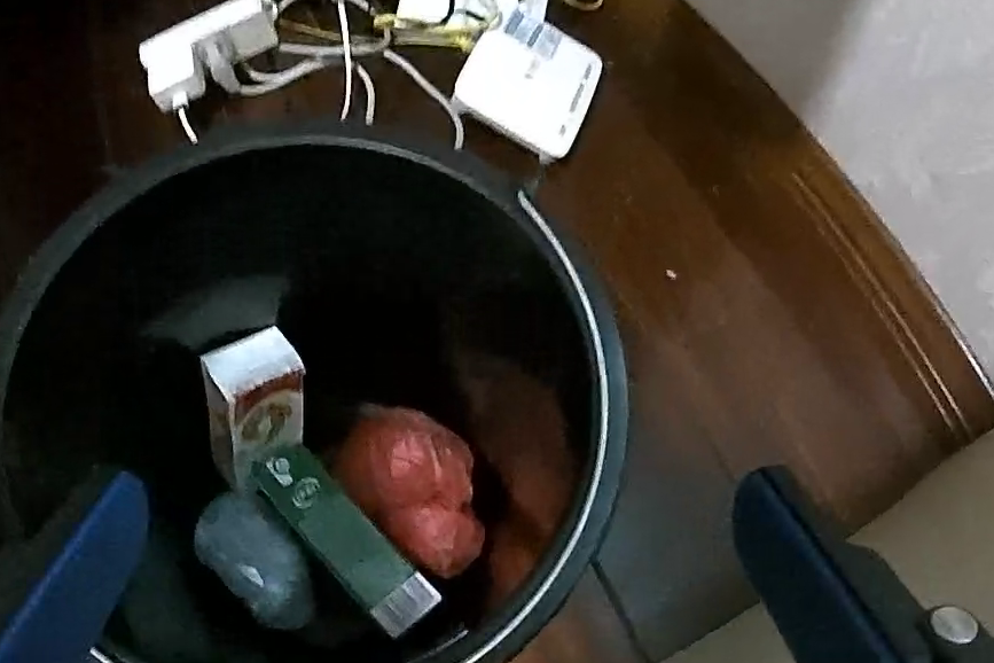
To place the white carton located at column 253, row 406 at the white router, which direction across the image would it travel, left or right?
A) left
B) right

B

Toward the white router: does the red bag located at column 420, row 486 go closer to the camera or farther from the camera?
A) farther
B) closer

A

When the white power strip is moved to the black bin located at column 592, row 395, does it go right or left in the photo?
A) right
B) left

A

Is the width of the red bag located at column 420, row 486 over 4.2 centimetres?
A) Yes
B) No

A

